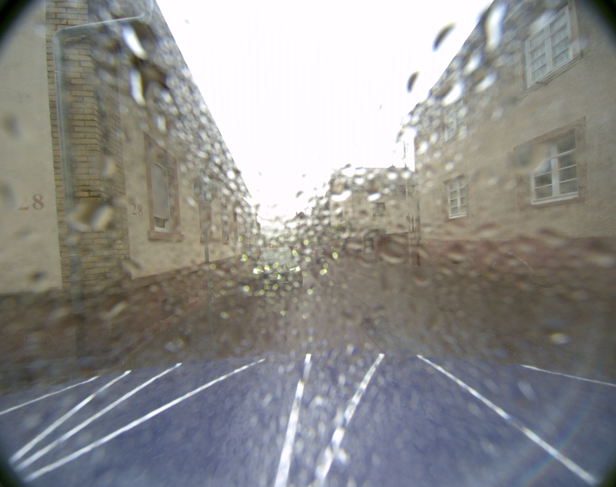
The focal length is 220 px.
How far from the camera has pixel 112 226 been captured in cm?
319

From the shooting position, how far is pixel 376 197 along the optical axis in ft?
68.9

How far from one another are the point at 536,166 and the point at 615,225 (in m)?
2.20

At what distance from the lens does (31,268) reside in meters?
2.79

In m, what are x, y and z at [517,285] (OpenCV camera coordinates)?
(5.68, 1.09, 5.91)

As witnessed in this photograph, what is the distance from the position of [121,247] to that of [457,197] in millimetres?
9964

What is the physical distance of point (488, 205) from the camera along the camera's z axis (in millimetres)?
6652

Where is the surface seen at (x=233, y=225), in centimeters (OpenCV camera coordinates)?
(-434, -116, 1240)

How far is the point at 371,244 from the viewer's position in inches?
838

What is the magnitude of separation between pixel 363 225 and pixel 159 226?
59.0 ft

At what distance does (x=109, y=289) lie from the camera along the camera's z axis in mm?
3080

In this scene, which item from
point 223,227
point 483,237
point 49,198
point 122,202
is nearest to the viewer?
point 49,198

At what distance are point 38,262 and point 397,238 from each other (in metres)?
12.5

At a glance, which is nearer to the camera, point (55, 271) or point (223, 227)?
point (55, 271)

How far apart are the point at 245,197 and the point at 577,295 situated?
14379mm

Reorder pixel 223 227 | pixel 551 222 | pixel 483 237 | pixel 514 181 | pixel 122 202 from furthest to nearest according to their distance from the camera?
1. pixel 223 227
2. pixel 483 237
3. pixel 514 181
4. pixel 551 222
5. pixel 122 202

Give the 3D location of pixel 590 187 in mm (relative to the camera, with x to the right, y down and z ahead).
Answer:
(5753, -1192, 4425)

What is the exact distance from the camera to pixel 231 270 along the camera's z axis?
10962mm

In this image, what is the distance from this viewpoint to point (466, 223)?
751cm

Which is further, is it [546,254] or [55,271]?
[546,254]

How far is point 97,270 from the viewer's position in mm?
2899

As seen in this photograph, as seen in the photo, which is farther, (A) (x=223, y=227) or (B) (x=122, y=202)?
(A) (x=223, y=227)

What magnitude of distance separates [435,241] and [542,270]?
4.02 m
